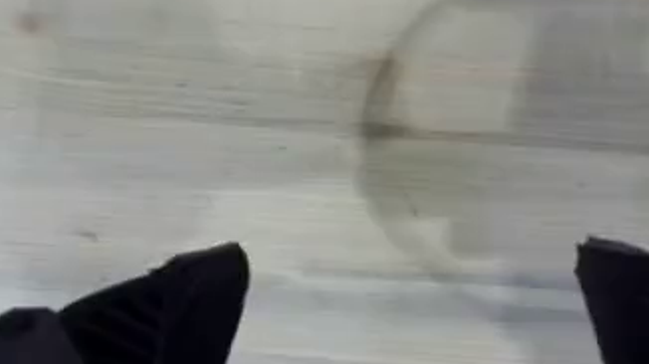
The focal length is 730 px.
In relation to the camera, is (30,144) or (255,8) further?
(30,144)

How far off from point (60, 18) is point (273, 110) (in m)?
0.13

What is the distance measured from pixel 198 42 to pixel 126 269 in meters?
0.15

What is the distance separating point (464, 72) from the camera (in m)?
0.42

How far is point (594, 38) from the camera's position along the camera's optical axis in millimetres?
408

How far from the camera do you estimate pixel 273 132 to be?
0.44 metres

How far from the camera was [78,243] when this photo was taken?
474mm

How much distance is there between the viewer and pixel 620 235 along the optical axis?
0.43 metres

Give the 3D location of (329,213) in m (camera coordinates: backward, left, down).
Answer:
(-0.449, -0.004, 0.020)

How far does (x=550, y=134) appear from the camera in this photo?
0.42m

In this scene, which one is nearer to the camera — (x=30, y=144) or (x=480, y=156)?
(x=480, y=156)

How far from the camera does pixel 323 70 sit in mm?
433

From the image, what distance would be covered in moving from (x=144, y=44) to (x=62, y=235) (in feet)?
0.43

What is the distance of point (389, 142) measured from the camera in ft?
1.43

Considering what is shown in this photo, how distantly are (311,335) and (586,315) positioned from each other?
17.3 cm

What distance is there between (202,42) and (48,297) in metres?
0.19

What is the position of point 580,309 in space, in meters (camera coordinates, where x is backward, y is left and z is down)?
(-0.437, -0.159, 0.079)

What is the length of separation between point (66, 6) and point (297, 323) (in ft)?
0.77

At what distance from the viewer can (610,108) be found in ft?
1.36

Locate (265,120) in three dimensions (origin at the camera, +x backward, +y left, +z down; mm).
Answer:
(-443, 34, -37)

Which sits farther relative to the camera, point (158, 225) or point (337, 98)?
point (158, 225)
